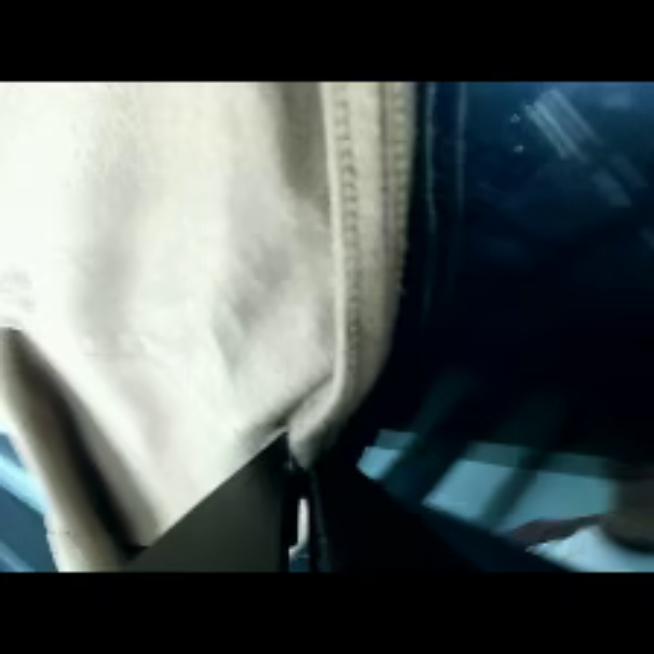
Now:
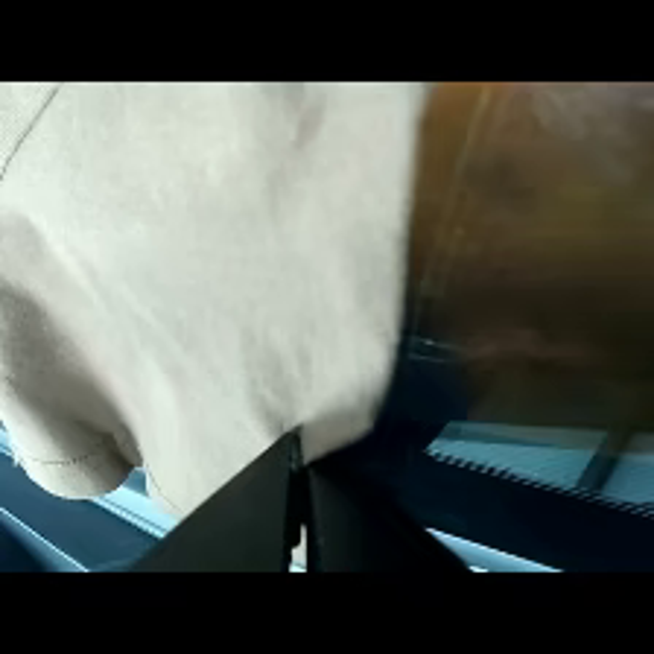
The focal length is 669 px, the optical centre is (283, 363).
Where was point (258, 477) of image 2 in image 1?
on the gripper
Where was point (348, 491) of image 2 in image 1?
on the gripper
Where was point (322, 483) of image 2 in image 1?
on the gripper
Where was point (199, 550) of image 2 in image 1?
on the gripper
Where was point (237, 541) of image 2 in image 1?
on the gripper
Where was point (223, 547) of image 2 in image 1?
on the gripper
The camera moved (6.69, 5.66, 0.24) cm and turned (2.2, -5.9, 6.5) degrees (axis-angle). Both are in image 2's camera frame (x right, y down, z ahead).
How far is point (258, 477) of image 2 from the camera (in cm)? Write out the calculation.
Match in image 1: it moves with the camera, so can't triangulate
Depth ~ 13.5 cm
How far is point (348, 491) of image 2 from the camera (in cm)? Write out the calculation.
Match in image 1: it moves with the camera, so can't triangulate
Depth ~ 12.8 cm
